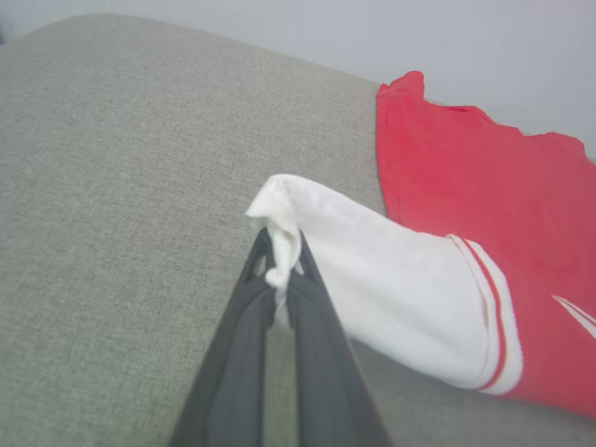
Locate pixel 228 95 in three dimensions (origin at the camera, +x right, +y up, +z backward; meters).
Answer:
(-0.065, 0.121, -0.281)

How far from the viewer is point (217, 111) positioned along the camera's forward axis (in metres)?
0.26

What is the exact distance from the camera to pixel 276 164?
230 mm

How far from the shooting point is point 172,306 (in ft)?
0.51

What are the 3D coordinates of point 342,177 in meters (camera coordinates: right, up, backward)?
(0.034, 0.037, -0.238)

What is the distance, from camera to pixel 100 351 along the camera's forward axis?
0.14m

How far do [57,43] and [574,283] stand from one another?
0.51 m

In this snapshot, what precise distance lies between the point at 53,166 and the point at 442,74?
611mm

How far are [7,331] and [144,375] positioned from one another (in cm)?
6.7

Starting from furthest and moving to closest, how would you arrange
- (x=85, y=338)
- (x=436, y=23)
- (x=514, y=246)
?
(x=436, y=23)
(x=514, y=246)
(x=85, y=338)

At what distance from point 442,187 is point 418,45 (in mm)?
392

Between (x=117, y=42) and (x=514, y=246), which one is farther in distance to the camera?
(x=117, y=42)

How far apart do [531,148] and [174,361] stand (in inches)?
16.96

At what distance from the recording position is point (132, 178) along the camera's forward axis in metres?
0.20

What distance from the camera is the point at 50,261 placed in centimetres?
15.5

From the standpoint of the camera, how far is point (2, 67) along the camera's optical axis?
0.806 ft

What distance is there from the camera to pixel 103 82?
10.00 inches

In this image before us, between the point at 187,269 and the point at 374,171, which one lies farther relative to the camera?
the point at 374,171

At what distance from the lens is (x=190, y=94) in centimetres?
26.6

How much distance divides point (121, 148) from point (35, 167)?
0.05 m

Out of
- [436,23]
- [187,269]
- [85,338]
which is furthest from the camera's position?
[436,23]

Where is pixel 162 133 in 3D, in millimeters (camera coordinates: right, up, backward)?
(-103, 69, -226)

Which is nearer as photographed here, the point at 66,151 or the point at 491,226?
the point at 66,151
